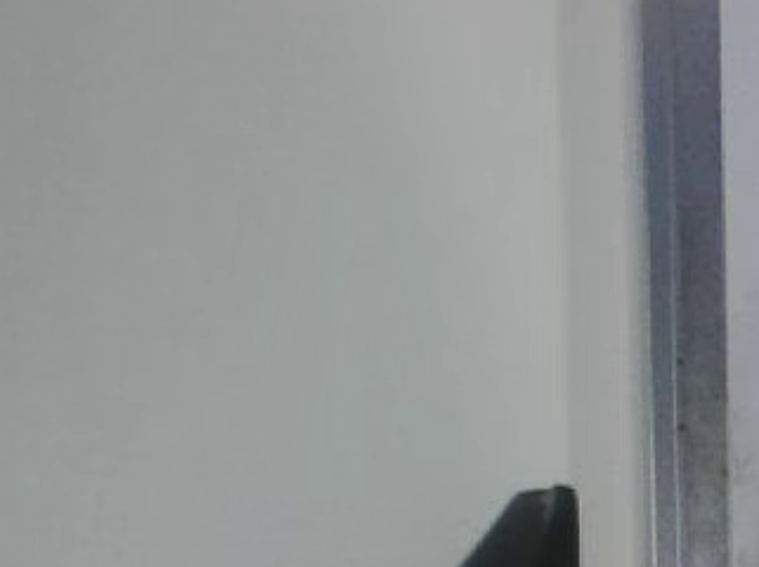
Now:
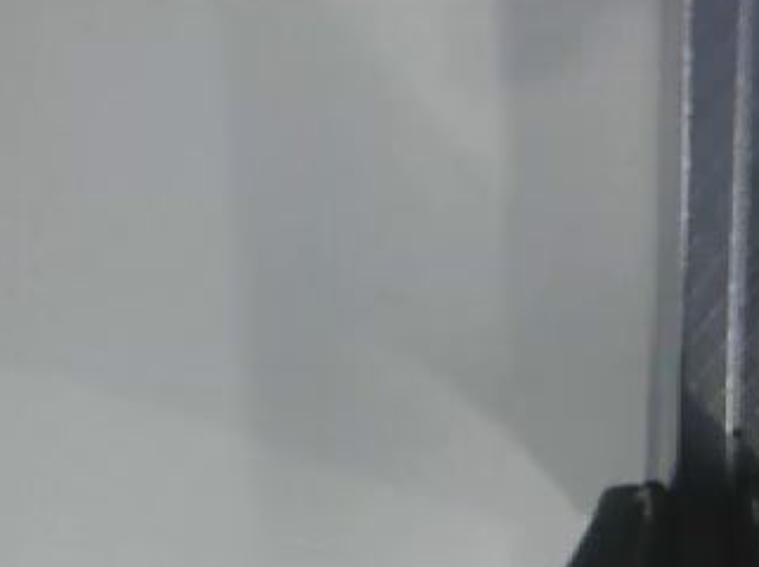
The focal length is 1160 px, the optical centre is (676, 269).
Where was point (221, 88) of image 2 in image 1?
[413, 171]
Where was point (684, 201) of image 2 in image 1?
[639, 221]
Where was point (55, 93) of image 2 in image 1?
[336, 175]
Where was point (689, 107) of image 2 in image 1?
[639, 174]
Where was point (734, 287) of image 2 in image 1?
[667, 264]
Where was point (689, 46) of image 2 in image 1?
[638, 144]
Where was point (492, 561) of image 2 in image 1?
[544, 425]
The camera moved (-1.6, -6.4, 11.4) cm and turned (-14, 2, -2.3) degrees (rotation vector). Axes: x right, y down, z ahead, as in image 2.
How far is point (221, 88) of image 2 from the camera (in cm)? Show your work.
In image 1: (413, 171)
Lens distortion: small
Without the rotation = (413, 171) rotated by (14, -2, 2.3) degrees = (365, -141)
Parallax in y = -141 - 88 = -229 px
Pixels from centre = -141 - 269 = -410 px
Depth = (focal length * move down - pixels from centre * move ahead) / parallax = (1160 * (-6.4) - (-410) * 11.4) / (-229) = (-7424 - (-4674)) / (-229) = -2750 / (-229) = 12.0 cm
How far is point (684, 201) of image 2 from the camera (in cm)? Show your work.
In image 1: (639, 221)
Lens distortion: small
Without the rotation = (639, 221) rotated by (14, -2, 2.3) degrees = (604, -74)
Parallax in y = -74 - 201 = -275 px
Pixels from centre = -74 - 269 = -343 px
Depth = (focal length * move down - pixels from centre * move ahead) / parallax = (1160 * (-6.4) - (-343) * 11.4) / (-275) = (-7424 - (-3910.2)) / (-275) = -3513.8 / (-275) = 12.8 cm
